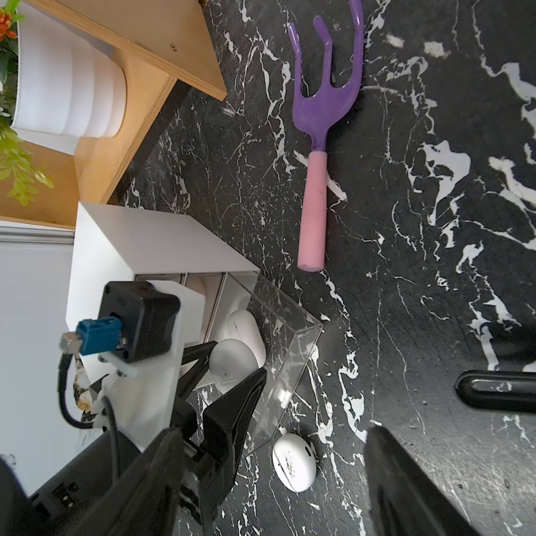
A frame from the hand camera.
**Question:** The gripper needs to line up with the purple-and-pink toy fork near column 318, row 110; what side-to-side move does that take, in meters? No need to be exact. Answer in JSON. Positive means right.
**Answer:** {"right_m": 0.04}

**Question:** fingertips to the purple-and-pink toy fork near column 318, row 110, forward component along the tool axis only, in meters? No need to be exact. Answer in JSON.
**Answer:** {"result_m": 0.25}

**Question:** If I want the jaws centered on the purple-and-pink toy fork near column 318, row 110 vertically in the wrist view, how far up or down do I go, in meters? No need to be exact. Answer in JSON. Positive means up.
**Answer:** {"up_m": 0.09}

